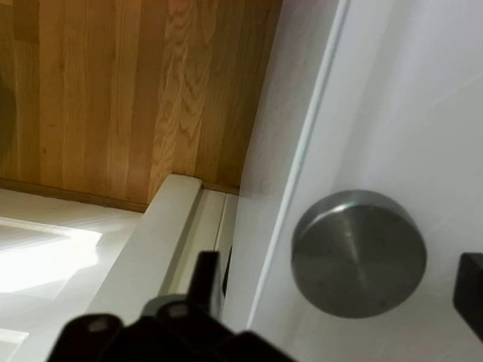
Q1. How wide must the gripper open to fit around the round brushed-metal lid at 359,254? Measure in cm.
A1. About 4.5 cm, judging by the image.

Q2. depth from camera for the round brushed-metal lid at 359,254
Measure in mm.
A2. The depth is 150 mm.

